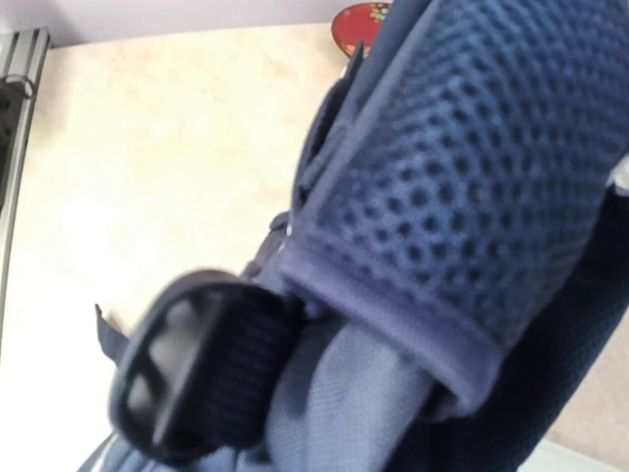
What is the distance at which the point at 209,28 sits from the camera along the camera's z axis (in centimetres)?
69.9

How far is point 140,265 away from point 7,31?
452 mm

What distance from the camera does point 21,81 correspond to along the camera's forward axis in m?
0.56

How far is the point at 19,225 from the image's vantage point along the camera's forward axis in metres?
0.47

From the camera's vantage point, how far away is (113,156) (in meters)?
0.52

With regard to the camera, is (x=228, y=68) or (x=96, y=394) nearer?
(x=96, y=394)

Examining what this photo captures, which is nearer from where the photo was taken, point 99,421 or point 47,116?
point 99,421

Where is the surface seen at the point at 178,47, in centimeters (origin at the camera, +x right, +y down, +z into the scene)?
(-17.2, -24.7, 62.2)

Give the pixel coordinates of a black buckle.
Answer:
(197,364)

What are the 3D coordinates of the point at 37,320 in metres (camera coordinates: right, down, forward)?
(-0.246, 0.076, 0.418)

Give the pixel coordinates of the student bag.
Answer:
[452,187]

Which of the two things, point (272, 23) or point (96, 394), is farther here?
point (272, 23)

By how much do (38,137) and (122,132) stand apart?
10.1 centimetres

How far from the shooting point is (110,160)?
517 mm

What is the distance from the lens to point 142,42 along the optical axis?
62.5 centimetres

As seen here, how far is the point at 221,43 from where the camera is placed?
2.073 ft

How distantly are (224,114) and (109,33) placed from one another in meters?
0.27

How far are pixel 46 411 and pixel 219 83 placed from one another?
0.41 meters

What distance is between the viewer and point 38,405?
0.38 m
